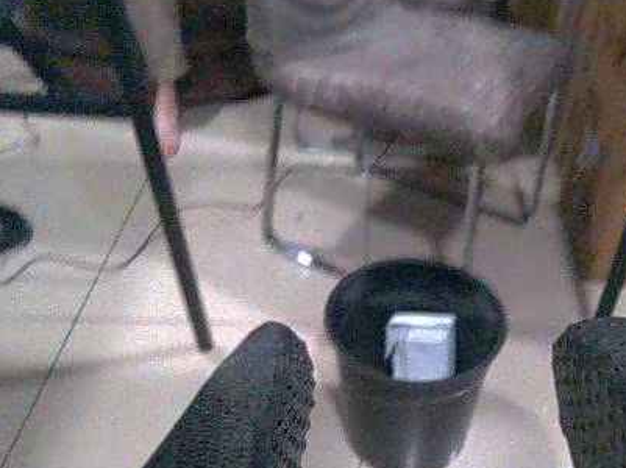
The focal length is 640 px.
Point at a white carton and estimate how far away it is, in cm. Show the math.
Pixel: (420, 347)
Edges: (384, 347), (456, 347)
Size in pixels = 456 − 384 = 72 px
Physical size ≈ 11.4 cm
Depth = focal length × physical size ÷ size in pixels = 640 × 11.4 ÷ 72 = 101.3 cm
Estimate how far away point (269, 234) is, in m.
1.351
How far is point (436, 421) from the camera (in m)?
0.861
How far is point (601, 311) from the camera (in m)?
1.088
